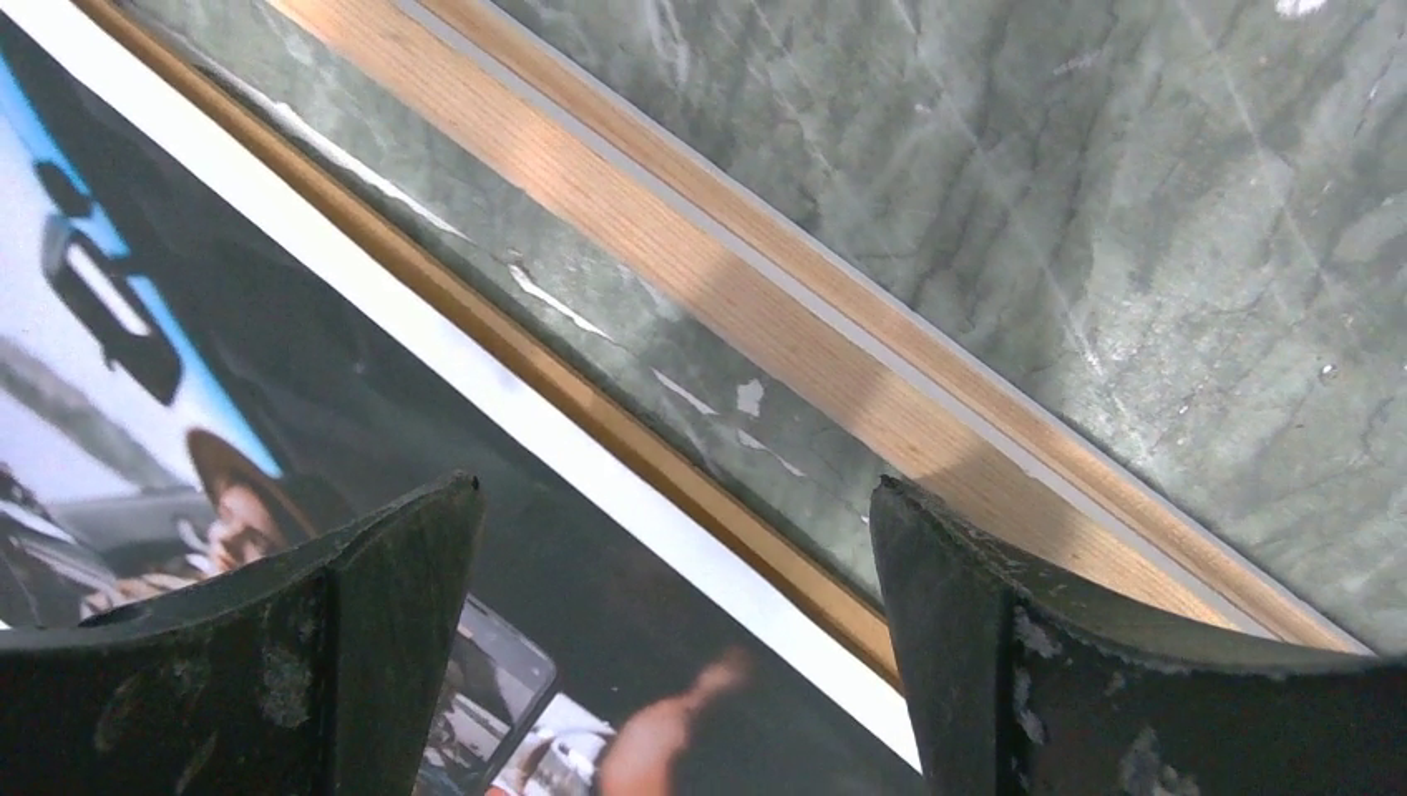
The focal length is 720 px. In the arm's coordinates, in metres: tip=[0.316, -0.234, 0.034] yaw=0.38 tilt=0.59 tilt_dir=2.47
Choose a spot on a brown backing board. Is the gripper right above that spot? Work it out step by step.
Brown backing board: pixel (510, 133)
Going straight down, the gripper lands at: (704, 445)
Gap right in the image ≈ -0.043 m
Gap up in the image ≈ 0.068 m
Image right, in the arm's axes = (cos(yaw), sin(yaw)) = (cos(0.38), sin(0.38)) = (0.929, 0.371)
Image up, in the arm's axes = (-sin(yaw), cos(yaw)) = (-0.371, 0.929)
Move = gap right × image right + gap up × image up = -0.043 × (0.929, 0.371) + 0.068 × (-0.371, 0.929) = (-0.065, 0.047) m
Target = tip + move = (0.316, -0.234) + (-0.065, 0.047) = (0.251, -0.187) m
Distance to move = √((-0.065)² + 0.047²) = 0.080 m
Lined up (within 0.02 m)? 0.080 ≥ 0.02, so no
